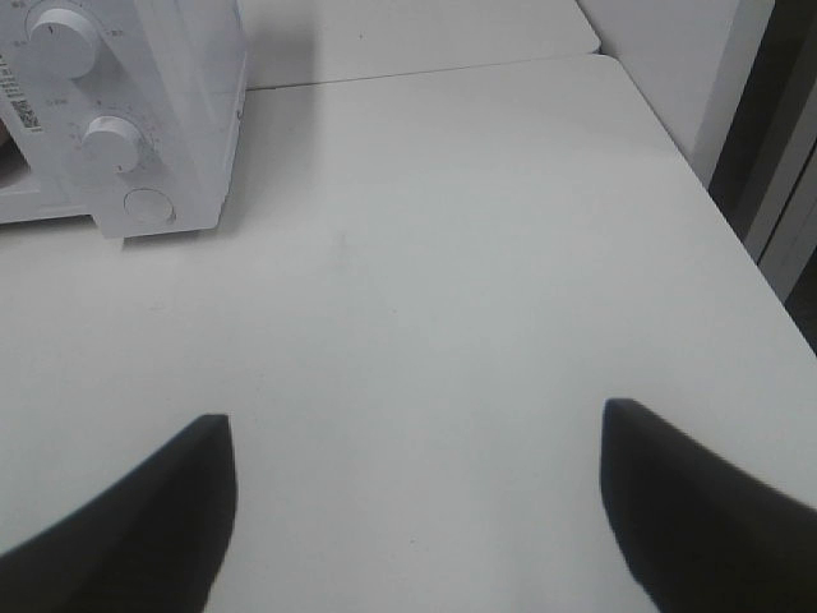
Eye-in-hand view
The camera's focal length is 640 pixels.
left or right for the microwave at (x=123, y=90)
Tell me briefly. Should be left.
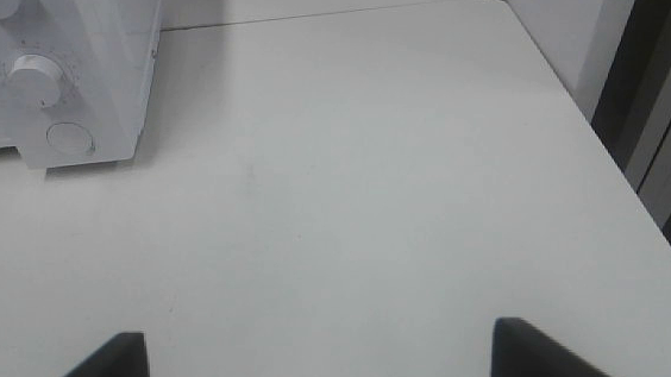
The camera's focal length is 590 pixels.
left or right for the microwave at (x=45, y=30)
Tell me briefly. Should be left.
